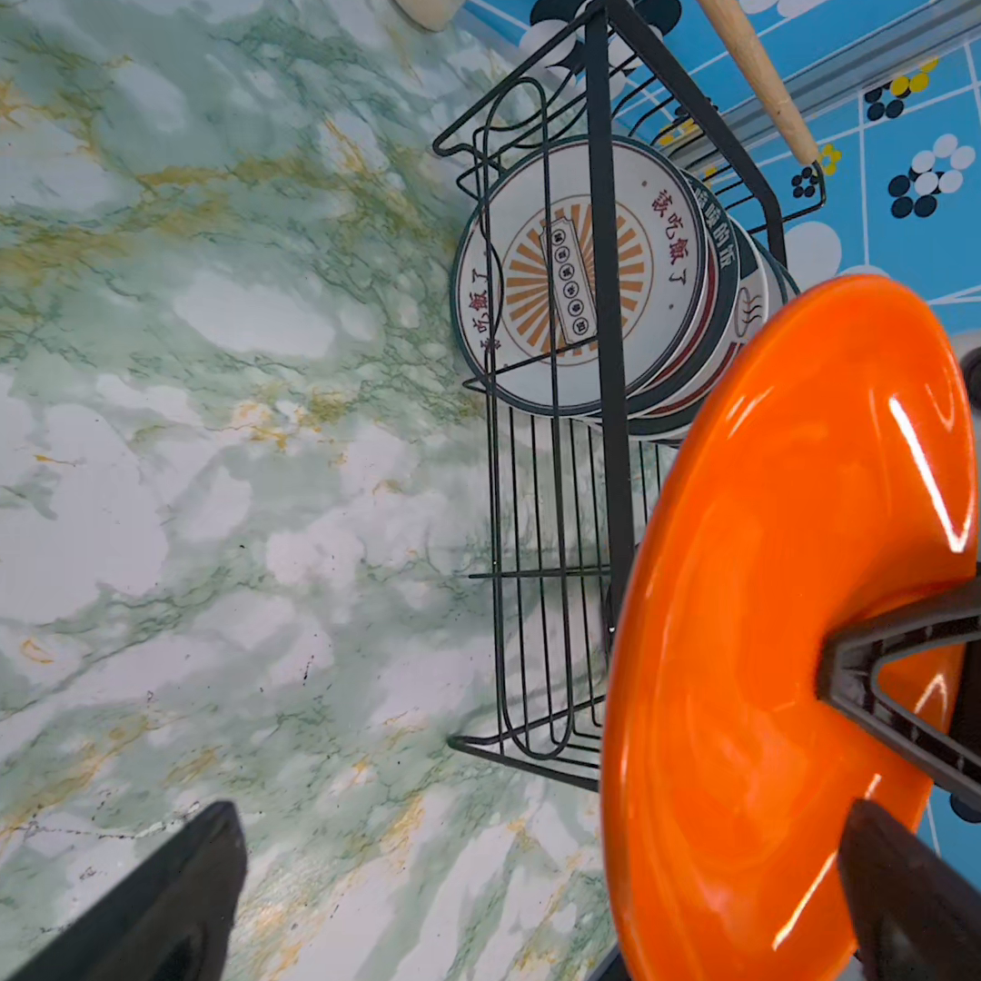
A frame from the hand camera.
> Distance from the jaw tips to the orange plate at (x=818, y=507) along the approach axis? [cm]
About 7.3 cm along the axis.
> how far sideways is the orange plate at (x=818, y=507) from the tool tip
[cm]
From here, 7.3 cm right.
